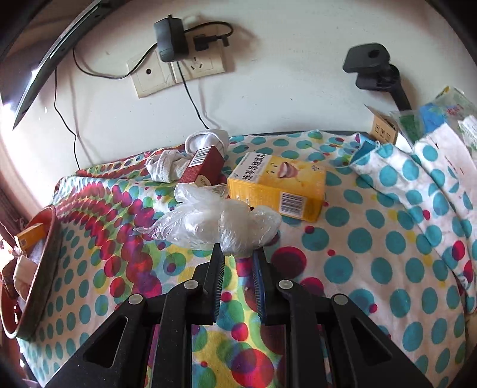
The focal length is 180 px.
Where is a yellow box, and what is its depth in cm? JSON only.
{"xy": [277, 185], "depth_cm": 15.1}
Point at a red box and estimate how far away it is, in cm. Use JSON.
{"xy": [204, 169], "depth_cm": 19.7}
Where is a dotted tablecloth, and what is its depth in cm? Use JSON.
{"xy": [357, 254], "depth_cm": 12.6}
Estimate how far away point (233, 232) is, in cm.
11.0
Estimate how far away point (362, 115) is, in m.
0.250
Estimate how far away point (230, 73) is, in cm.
24.1
